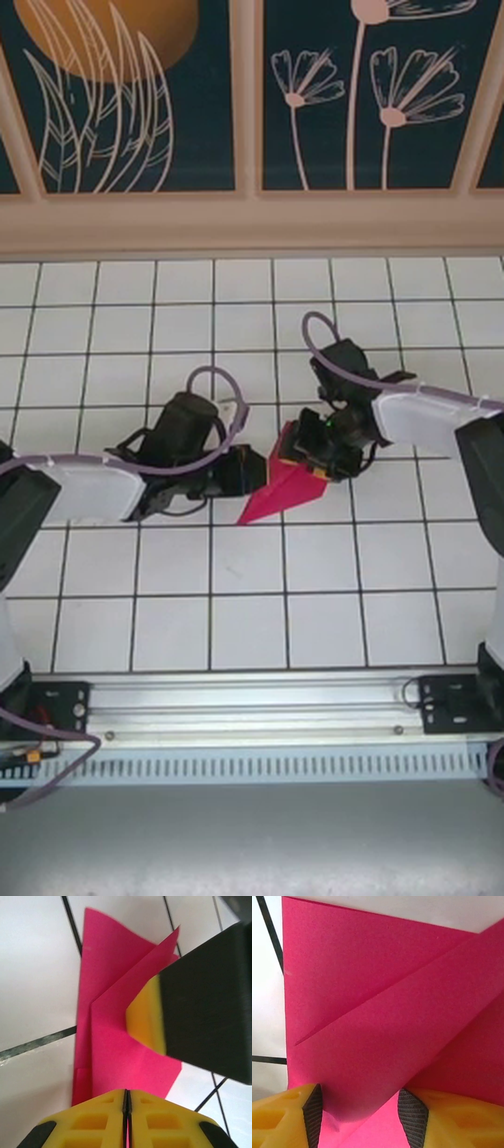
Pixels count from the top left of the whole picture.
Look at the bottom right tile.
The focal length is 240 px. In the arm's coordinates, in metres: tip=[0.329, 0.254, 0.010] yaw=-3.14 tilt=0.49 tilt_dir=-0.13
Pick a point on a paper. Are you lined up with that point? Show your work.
Paper: pixel (378, 1011)
Where the gripper would land: (365, 1094)
Gap right in the image ~ 0.006 m
Gap up in the image ~ 0.037 m
Image right, in the arm's axes = (cos(yaw), sin(yaw)) = (cos(-3.14), sin(-3.14)) = (-1.000, -0.002)
Image up, in the arm's axes = (-sin(yaw), cos(yaw)) = (0.002, -1.000)
Move = gap right * image right + gap up * image up = 0.006 * (-1.000, -0.002) + 0.037 * (0.002, -1.000) = (-0.006, -0.037) m
New position = tip + move = (0.329, 0.254) + (-0.006, -0.037) = (0.323, 0.217) m
Length of the move = sqrt((-0.006)**2 + (-0.037)**2) = 0.037 m
Lined up (within 0.02 m)? 0.037 >= 0.02, so no
